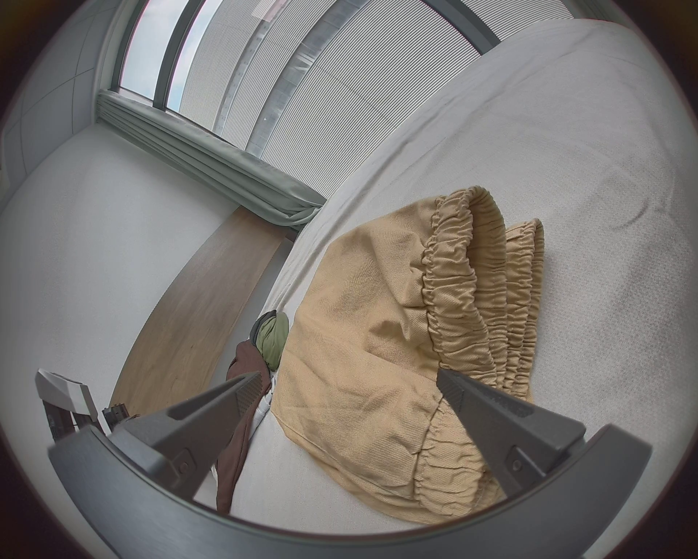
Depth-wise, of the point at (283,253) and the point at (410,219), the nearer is the point at (410,219).
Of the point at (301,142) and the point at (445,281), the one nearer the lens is the point at (445,281).
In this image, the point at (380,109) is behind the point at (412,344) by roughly 64.5 cm.
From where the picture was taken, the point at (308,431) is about 12.2 cm away.
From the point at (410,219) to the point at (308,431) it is 18.4 cm.
